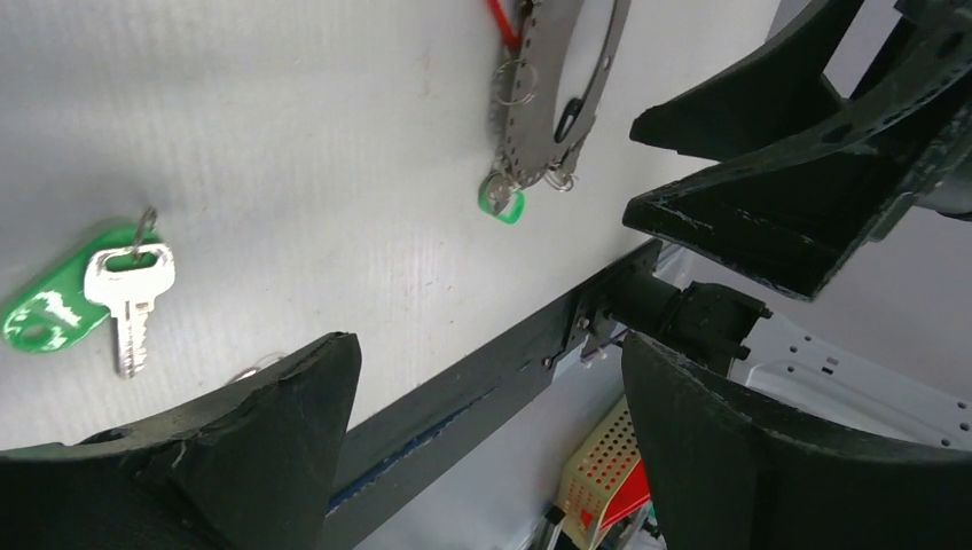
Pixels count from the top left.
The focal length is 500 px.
**Question:** How far is the green-capped key from the end effector fingertips? (Unit: centimeters)
**Answer:** 12.8

